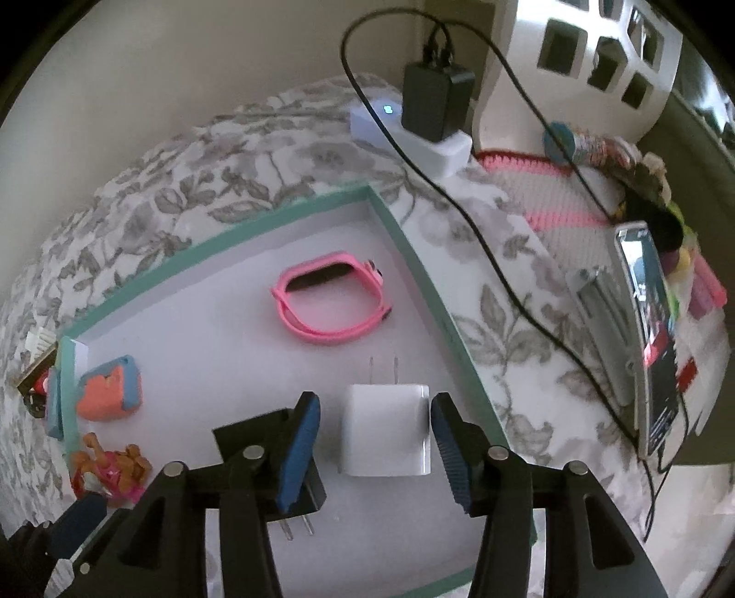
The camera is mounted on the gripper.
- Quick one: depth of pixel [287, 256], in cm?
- Around 18.2 cm
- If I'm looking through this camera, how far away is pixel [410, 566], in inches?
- Around 4.5 in
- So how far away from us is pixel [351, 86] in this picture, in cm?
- Around 29.5 cm
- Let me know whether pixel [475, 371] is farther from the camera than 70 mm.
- Yes
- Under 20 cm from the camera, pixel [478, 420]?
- Yes
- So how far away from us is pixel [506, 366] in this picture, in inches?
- Around 6.1 in
